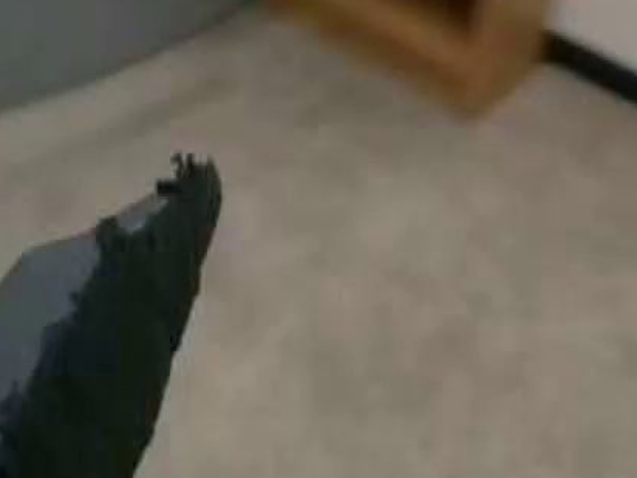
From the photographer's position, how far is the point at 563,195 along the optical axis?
1029mm

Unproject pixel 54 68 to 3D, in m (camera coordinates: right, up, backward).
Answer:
(-0.319, 0.160, -1.011)

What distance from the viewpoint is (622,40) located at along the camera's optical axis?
1267 millimetres

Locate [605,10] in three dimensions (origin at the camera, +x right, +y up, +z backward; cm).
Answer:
(51.1, 30.7, -127.1)

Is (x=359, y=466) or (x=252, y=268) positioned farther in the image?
(x=252, y=268)

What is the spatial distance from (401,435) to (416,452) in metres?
0.020

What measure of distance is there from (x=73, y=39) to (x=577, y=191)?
2.259 ft

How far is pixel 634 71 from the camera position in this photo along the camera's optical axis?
126.5cm

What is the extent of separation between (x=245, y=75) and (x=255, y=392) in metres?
0.516

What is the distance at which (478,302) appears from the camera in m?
0.846

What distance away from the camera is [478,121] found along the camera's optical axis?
1151mm

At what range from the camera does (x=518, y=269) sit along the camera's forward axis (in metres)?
0.902

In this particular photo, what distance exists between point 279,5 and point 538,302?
26.18 inches

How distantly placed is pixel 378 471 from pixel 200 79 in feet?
1.929

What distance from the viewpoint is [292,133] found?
1052 millimetres

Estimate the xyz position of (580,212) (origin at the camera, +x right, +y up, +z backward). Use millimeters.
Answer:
(366, 27, -1008)

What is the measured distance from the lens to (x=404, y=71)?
119.7cm

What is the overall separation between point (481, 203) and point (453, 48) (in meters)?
0.254

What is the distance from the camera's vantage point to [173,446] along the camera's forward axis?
2.215ft
